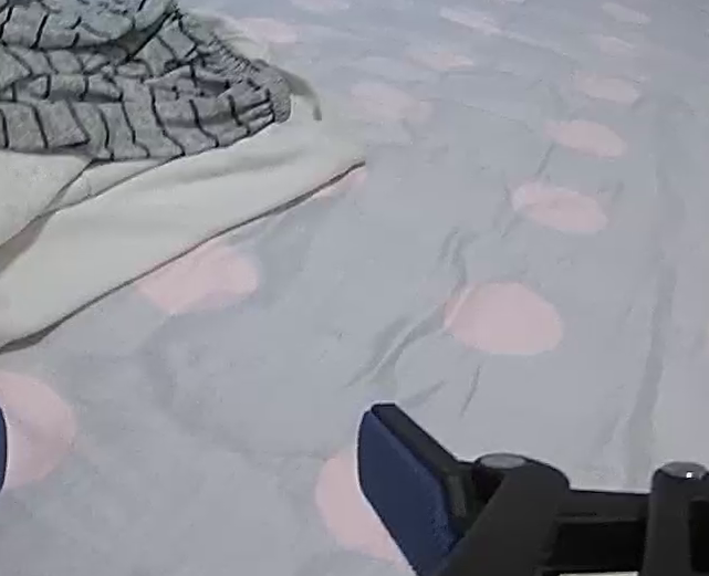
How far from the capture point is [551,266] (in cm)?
52.4

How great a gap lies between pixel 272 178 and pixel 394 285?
0.373 ft

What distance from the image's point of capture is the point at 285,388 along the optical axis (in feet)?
1.31

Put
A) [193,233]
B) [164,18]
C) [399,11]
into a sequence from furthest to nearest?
[399,11]
[164,18]
[193,233]

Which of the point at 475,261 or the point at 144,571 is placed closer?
the point at 144,571

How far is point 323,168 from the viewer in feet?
1.81

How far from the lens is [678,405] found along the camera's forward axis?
1.437 feet

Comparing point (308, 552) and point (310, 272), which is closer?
point (308, 552)

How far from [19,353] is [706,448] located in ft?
1.18

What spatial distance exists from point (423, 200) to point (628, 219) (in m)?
0.16

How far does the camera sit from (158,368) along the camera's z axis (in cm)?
39.4

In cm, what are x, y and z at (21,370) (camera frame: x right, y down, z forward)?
(-15.6, 4.1, 37.2)

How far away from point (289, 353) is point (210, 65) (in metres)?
0.27

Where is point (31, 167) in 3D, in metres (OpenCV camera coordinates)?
(-0.178, -0.066, 0.433)

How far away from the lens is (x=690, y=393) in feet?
1.47

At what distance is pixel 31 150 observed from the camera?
0.44 meters

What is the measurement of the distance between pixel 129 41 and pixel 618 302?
386 mm

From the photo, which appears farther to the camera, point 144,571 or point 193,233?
point 193,233

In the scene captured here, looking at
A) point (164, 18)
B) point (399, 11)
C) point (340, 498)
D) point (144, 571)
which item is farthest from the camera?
point (399, 11)

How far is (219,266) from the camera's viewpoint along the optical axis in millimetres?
463

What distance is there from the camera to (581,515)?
0.303 feet

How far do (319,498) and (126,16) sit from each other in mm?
385

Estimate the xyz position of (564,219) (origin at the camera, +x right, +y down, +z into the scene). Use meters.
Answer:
(0.149, -0.046, 0.575)
